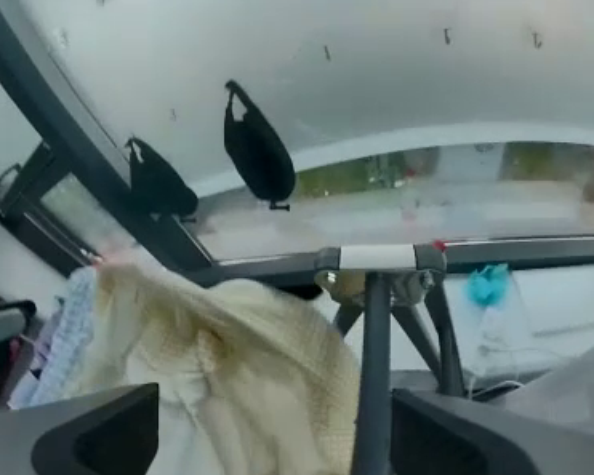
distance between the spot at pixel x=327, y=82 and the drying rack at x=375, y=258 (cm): 40.1
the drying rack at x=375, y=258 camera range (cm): 17.5
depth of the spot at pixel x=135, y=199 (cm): 60.9
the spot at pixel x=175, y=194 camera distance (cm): 62.8
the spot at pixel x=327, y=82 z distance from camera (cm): 43.2
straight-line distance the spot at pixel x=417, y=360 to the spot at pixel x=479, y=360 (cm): 16.3
